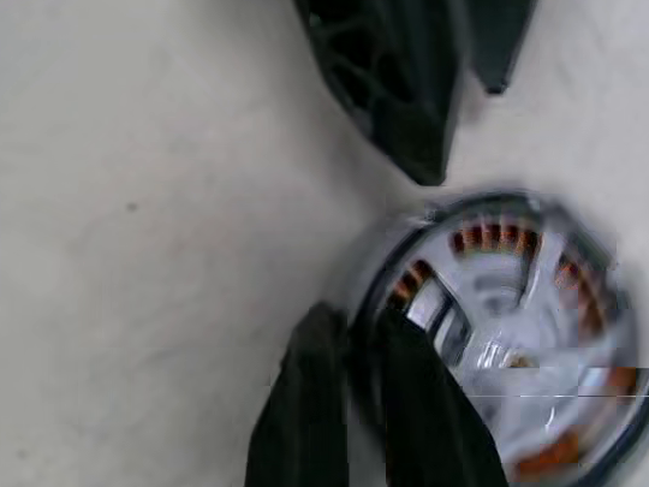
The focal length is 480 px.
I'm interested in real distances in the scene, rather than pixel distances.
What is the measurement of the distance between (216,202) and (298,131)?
27mm

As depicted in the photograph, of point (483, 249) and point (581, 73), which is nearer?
point (483, 249)

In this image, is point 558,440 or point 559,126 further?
point 559,126

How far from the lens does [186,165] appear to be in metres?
0.11

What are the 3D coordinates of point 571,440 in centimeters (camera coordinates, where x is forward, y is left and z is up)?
(10.3, -5.3, -4.2)

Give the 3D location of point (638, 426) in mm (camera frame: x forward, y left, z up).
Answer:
(109, -71, -42)

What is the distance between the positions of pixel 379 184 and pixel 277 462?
75mm

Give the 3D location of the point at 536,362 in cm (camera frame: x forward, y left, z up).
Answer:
(10.2, -4.5, -2.5)

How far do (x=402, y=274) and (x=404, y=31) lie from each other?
0.146ft

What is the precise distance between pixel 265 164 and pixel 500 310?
2.44 inches

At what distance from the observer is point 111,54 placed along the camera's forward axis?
0.346 ft

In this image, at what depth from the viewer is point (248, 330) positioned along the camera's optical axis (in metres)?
0.11

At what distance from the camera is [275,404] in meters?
0.07

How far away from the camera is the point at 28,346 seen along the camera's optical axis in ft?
0.31

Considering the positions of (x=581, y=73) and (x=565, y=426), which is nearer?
(x=565, y=426)

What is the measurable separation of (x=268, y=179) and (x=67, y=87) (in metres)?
0.05

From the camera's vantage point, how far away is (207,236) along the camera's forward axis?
10.7 centimetres

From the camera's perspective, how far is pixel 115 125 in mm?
104

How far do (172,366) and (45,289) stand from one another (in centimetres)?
3.1

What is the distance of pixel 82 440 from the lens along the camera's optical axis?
94mm

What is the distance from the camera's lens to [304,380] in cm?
7.3
